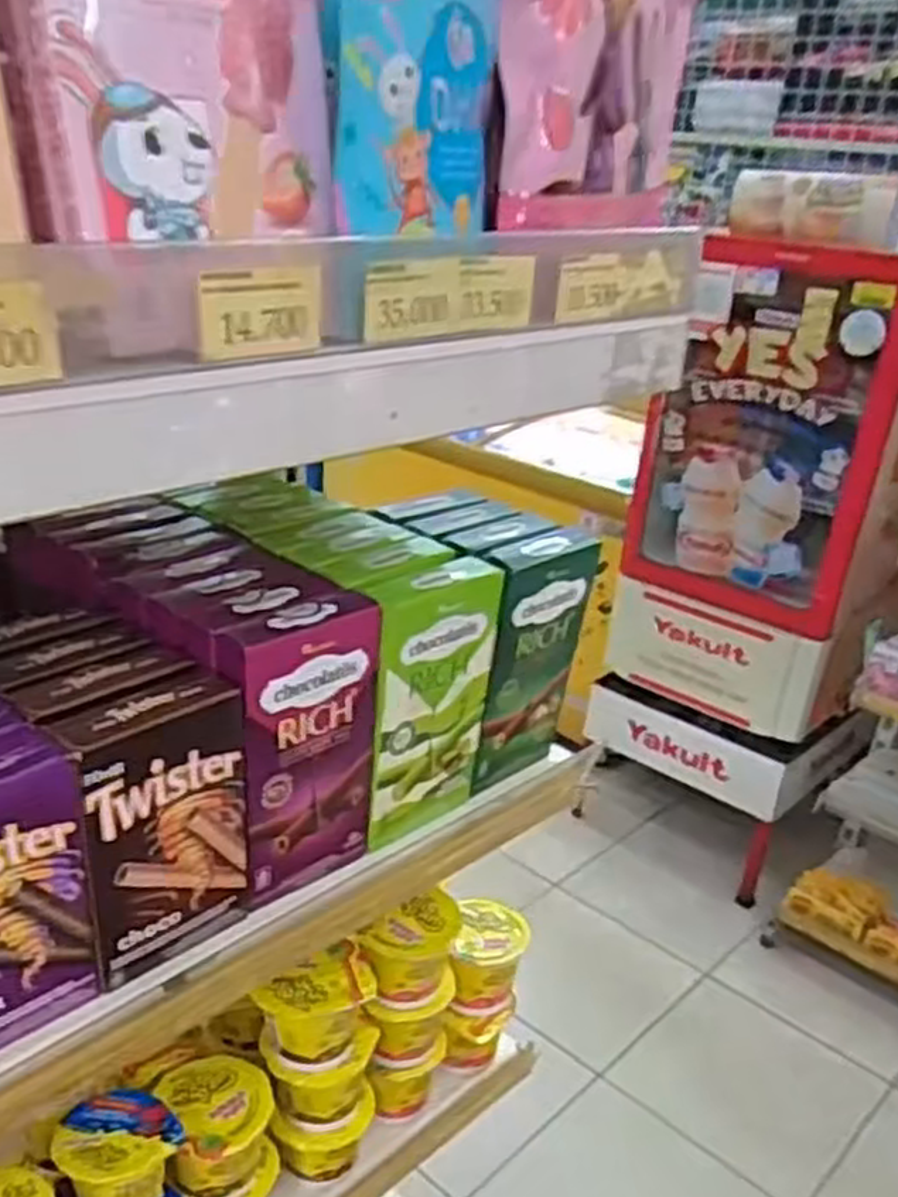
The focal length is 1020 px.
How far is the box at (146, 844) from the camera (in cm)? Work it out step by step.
Edges: (114, 693), (175, 952)
Real size ~ 12.8 cm
Apparent size = sqrt((175 - 114)**2 + (952 - 693)**2) = 266 px
Depth = focal length * real size / apparent size = 1020 * 12.8 / 266 = 49.1 cm
